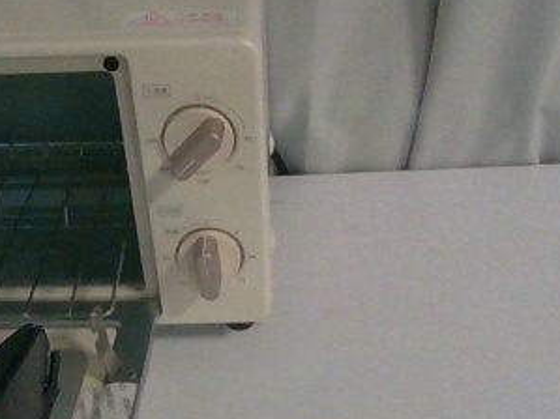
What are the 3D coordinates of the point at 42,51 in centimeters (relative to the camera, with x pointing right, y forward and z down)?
(-11.1, 34.1, -7.4)

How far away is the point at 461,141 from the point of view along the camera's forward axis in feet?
2.046

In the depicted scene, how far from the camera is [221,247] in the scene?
15.96 inches

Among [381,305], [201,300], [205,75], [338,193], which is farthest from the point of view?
[338,193]

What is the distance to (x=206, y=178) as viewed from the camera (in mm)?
380

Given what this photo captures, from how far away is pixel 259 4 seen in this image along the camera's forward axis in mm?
395

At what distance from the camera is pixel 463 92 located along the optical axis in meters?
0.587

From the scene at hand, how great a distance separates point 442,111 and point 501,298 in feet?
0.550

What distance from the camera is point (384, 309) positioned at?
0.498 metres

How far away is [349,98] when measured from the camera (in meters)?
0.596

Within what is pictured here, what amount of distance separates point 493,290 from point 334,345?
0.122 metres

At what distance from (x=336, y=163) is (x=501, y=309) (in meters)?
0.197

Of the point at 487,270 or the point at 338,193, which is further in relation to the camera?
the point at 338,193

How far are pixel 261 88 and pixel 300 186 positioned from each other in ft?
0.891

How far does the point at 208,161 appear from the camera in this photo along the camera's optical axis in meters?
0.372

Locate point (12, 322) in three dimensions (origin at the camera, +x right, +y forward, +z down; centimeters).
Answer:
(-15.7, 43.7, 6.6)

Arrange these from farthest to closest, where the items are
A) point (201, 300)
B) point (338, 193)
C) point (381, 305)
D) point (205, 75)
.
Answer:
1. point (338, 193)
2. point (381, 305)
3. point (201, 300)
4. point (205, 75)

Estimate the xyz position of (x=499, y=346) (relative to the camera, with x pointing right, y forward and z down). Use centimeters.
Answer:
(13.5, 47.1, 8.5)

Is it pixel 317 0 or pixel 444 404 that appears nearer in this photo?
pixel 444 404

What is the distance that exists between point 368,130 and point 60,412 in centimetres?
32.8

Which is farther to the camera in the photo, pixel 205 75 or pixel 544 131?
pixel 544 131

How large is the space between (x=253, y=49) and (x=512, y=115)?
12.99 inches

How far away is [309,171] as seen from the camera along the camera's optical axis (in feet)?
2.078
